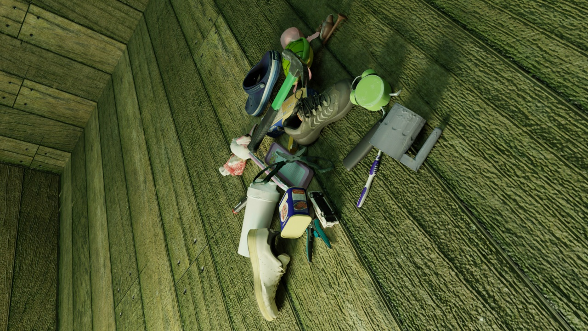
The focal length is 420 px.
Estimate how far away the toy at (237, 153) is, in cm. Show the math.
Edge pixels: (256, 124), (232, 175)
True size across the view: about 18.2 cm
Size in pixels = sqrt((256 - 232)^2 + (175 - 124)^2) = 56 px
Distance from the camera = focal length * true size / size in pixels = 420 * 18.2 / 56 = 136.5 cm
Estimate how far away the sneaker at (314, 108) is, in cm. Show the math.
Edge pixels: (288, 134), (350, 82)
True size across the view: about 21.5 cm
Size in pixels = sqrt((350 - 288)^2 + (134 - 82)^2) = 81 px
Distance from the camera = focal length * true size / size in pixels = 420 * 21.5 / 81 = 111.5 cm
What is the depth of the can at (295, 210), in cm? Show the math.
Edge pixels: (293, 187), (296, 238)
True size across the view: about 13.4 cm
Size in pixels = sqrt((296 - 293)^2 + (238 - 187)^2) = 51 px
Distance from the camera = focal length * true size / size in pixels = 420 * 13.4 / 51 = 110.4 cm
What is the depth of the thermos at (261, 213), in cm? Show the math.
Edge pixels: (261, 179), (245, 256)
True size across the view: about 22.7 cm
Size in pixels = sqrt((261 - 245)^2 + (256 - 179)^2) = 79 px
Distance from the camera = focal length * true size / size in pixels = 420 * 22.7 / 79 = 120.7 cm
